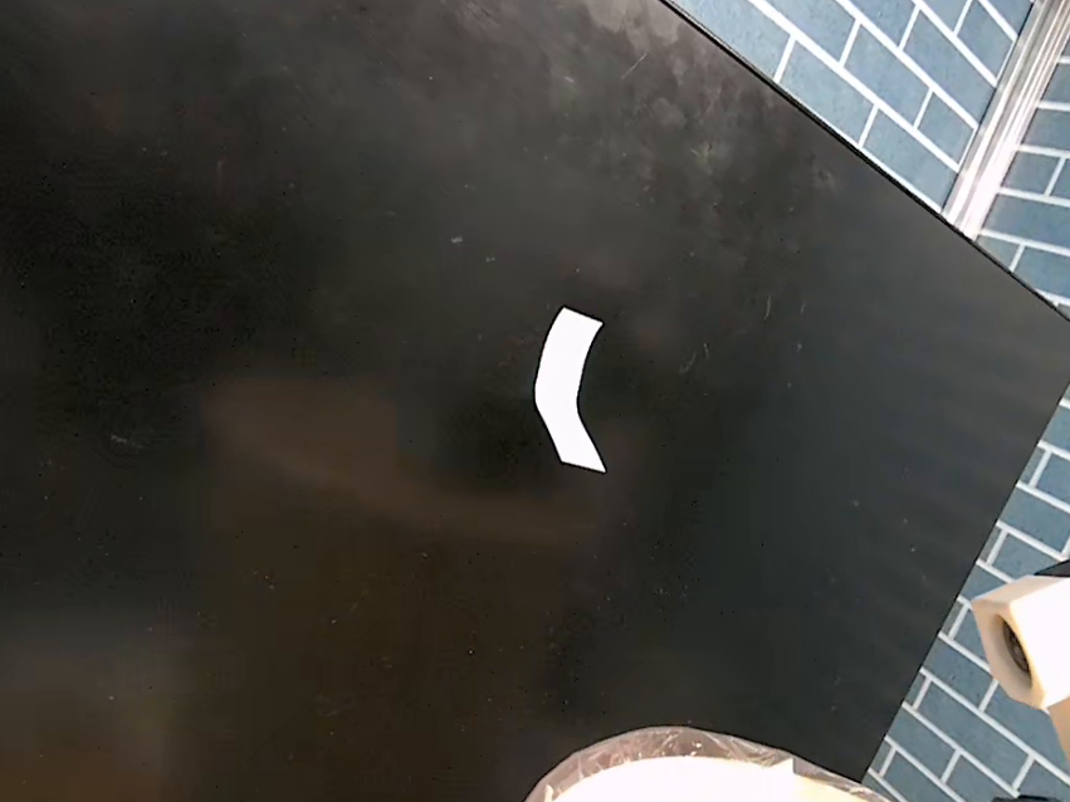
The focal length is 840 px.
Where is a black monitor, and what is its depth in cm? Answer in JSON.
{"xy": [59, 312], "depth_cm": 25.2}
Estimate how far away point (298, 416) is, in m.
0.299
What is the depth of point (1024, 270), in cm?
82.4
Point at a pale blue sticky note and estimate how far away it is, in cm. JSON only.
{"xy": [568, 394], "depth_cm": 35.0}
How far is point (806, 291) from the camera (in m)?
0.389
